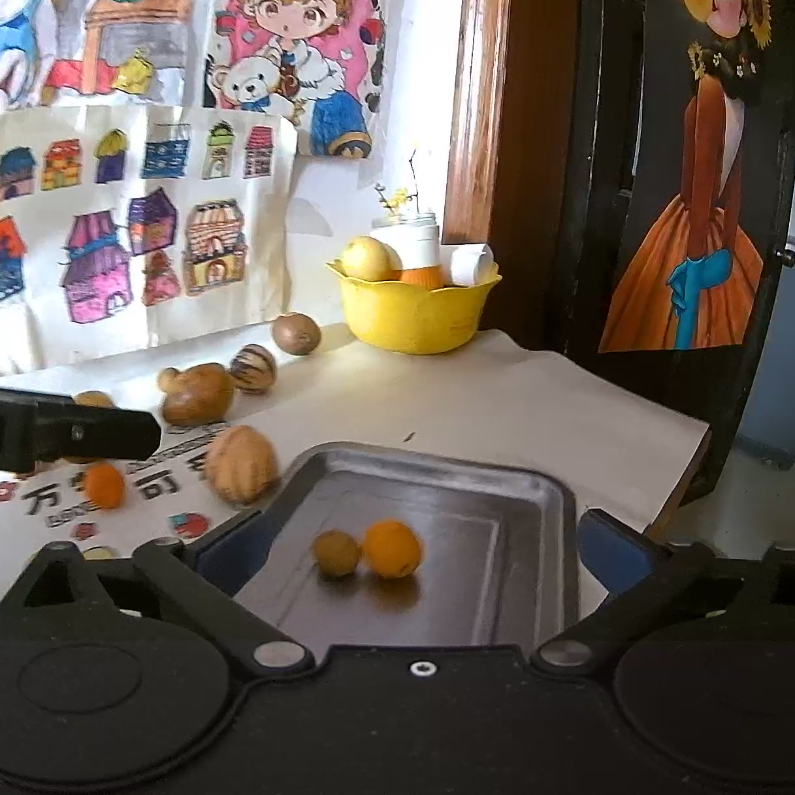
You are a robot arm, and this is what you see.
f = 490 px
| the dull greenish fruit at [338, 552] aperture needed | 2.9 centimetres. |
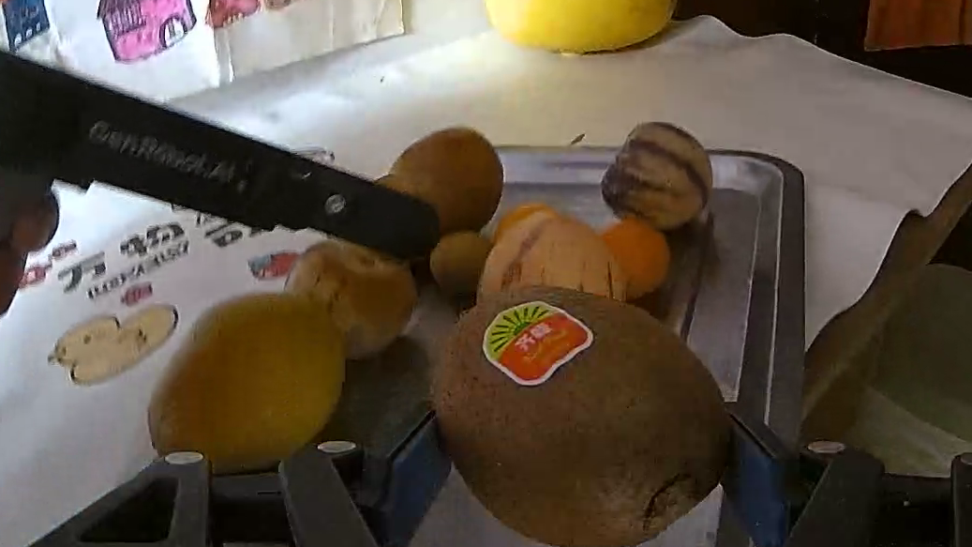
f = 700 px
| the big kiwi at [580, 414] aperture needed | 5.3 centimetres. |
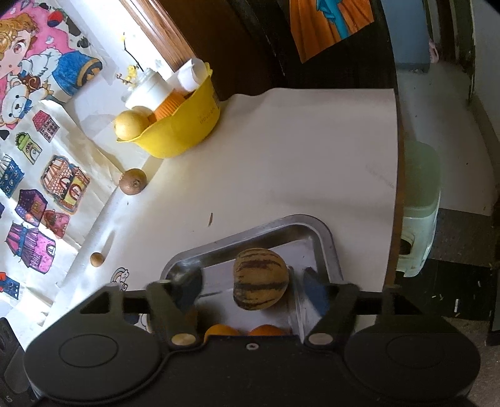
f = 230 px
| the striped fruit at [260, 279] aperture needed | 4.5 centimetres. |
